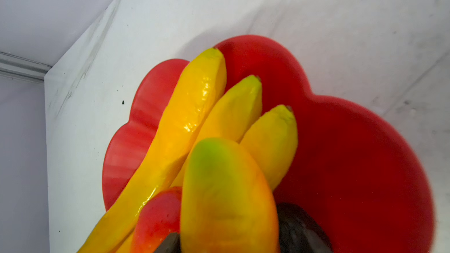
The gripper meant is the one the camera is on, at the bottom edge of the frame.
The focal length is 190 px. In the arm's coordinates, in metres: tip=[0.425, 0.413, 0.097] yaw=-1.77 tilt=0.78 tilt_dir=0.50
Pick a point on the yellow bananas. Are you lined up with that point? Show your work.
Yellow bananas: at (186, 118)
Spot straight below the gripper: (236, 240)
Gap right in the picture ≈ -0.049 m
Gap up in the picture ≈ 0.062 m
Picture right, in the arm's axes = (cos(yaw), sin(yaw)) = (cos(-1.77), sin(-1.77)) = (-0.198, -0.980)
Picture up, in the arm's axes = (-sin(yaw), cos(yaw)) = (0.980, -0.198)
Move = gap right · picture right + gap up · picture up = -0.049 · (-0.198, -0.980) + 0.062 · (0.980, -0.198) = (0.070, 0.036) m
Target = tip + move = (0.425, 0.413) + (0.070, 0.036) = (0.495, 0.449) m
Distance to move = √(0.070² + 0.036²) = 0.079 m
Lined up (within 0.02 m)? 0.079 ≥ 0.02, so no
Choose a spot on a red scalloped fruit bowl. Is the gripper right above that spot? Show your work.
Red scalloped fruit bowl: at (354, 172)
Spot straight below the gripper: (236, 240)
Gap right in the picture ≈ 0.050 m
Gap up in the picture ≈ 0.030 m
Picture right, in the arm's axes = (cos(yaw), sin(yaw)) = (cos(-1.77), sin(-1.77)) = (-0.198, -0.980)
Picture up, in the arm's axes = (-sin(yaw), cos(yaw)) = (0.980, -0.198)
Move = gap right · picture right + gap up · picture up = 0.050 · (-0.198, -0.980) + 0.030 · (0.980, -0.198) = (0.019, -0.055) m
Target = tip + move = (0.425, 0.413) + (0.019, -0.055) = (0.444, 0.358) m
Distance to move = √(0.019² + (-0.055)²) = 0.058 m
Lined up (within 0.02 m)? 0.058 ≥ 0.02, so no
